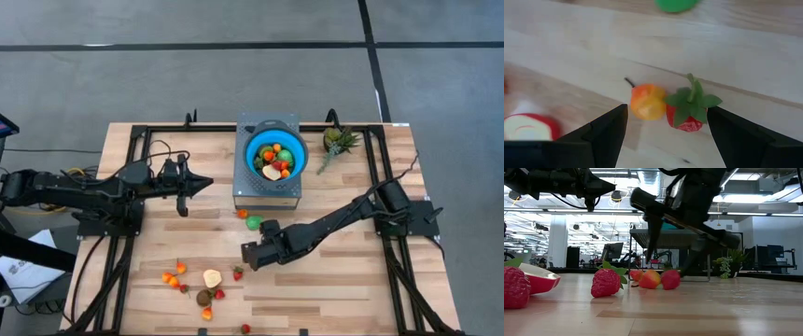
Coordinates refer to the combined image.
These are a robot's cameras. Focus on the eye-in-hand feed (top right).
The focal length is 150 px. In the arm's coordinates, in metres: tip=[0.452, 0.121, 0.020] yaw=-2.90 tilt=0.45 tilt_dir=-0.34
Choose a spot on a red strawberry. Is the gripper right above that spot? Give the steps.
Red strawberry: pixel (687, 114)
Going straight down, the gripper lands at: (673, 105)
Error right in the picture ≈ 0.012 m
Error up in the picture ≈ -0.005 m
Picture right, in the arm's axes = (cos(yaw), sin(yaw)) = (cos(-2.90), sin(-2.90)) = (-0.971, -0.239)
Picture up, in the arm's axes = (-sin(yaw), cos(yaw)) = (0.239, -0.971)
Move = error right × picture right + error up × picture up = 0.012 × (-0.971, -0.239) + (-0.005) × (0.239, -0.971) = (-0.013, 0.002) m
Target = tip + move = (0.452, 0.121) + (-0.013, 0.002) = (0.439, 0.123) m
Distance to move = √((-0.013)² + 0.002²) = 0.013 m
Lined up (within 0.02 m)? 0.013 < 0.02, so yes
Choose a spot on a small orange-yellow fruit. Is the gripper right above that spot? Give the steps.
Small orange-yellow fruit: pixel (648, 101)
Going straight down, the gripper lands at: (673, 105)
Error right in the picture ≈ -0.020 m
Error up in the picture ≈ 0.003 m
Picture right, in the arm's axes = (cos(yaw), sin(yaw)) = (cos(-2.90), sin(-2.90)) = (-0.971, -0.239)
Picture up, in the arm's axes = (-sin(yaw), cos(yaw)) = (0.239, -0.971)
Move = error right × picture right + error up × picture up = -0.020 × (-0.971, -0.239) + 0.003 × (0.239, -0.971) = (0.020, 0.002) m
Target = tip + move = (0.452, 0.121) + (0.020, 0.002) = (0.472, 0.123) m
Distance to move = √(0.020² + 0.002²) = 0.02010 m
Lined up (within 0.02 m)? 0.02010 ≥ 0.02, so no
